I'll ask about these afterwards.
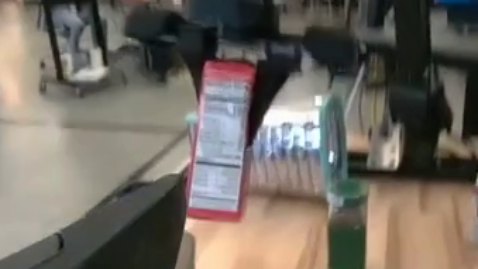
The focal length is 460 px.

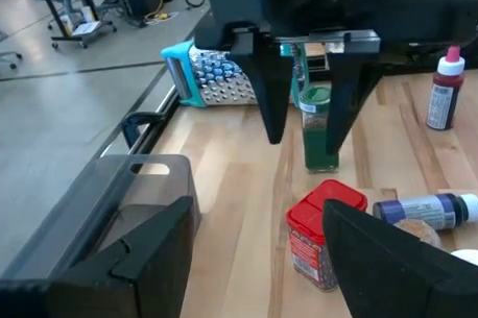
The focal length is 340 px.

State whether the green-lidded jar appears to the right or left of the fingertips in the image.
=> right
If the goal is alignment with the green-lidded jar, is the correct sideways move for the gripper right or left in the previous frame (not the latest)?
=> right
